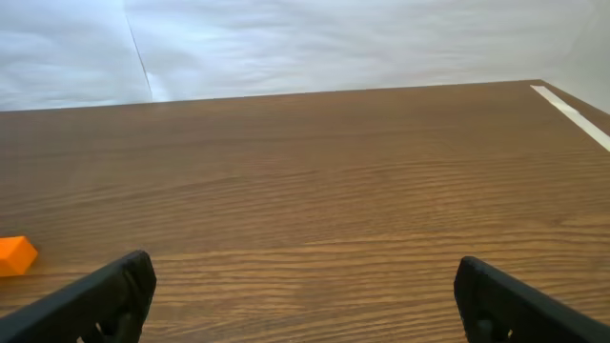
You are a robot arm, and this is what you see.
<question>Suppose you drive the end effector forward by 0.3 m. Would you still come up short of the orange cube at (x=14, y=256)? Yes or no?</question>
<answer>No</answer>
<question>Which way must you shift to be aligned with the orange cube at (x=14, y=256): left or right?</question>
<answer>left</answer>
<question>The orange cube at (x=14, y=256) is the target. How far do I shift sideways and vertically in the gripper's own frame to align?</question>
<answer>0.274 m to the left / 0.132 m down</answer>
